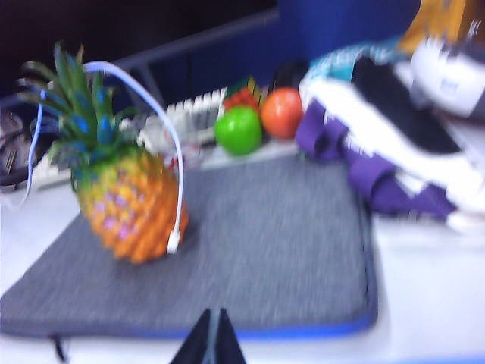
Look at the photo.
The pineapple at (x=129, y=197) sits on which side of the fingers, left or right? left
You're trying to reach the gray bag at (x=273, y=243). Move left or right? right
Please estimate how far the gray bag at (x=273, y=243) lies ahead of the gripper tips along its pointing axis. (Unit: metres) ~0.196 metres
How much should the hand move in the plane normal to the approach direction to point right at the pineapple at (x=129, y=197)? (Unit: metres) left: 0.112 metres; down: 0.112 metres
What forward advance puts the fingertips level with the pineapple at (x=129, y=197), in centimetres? ~21.9 centimetres
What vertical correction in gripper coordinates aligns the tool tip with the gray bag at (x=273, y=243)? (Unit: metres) down: 0.148 metres
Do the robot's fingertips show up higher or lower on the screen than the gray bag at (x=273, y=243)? lower
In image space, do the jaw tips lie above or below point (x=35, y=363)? above
